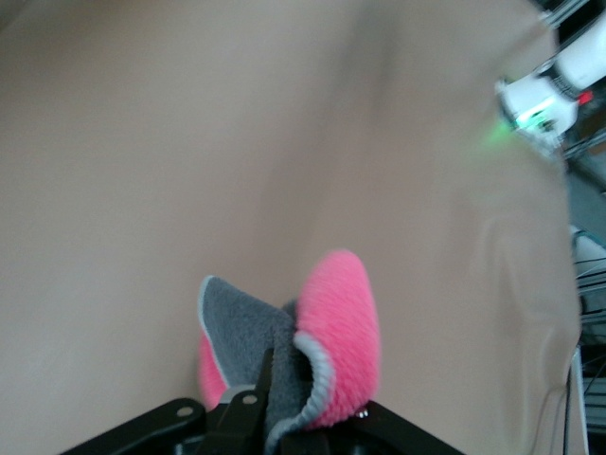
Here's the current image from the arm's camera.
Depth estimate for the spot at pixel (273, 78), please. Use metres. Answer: 0.65 m or so.
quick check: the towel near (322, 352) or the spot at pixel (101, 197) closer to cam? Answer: That's the towel near (322, 352).
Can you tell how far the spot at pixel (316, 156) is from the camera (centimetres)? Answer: It's roughly 63 cm from the lens.
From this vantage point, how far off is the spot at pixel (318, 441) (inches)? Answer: I'd estimate 4 in.
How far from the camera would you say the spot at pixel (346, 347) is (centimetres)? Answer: It's 13 cm away.
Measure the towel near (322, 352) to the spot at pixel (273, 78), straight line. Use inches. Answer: Roughly 24 in.
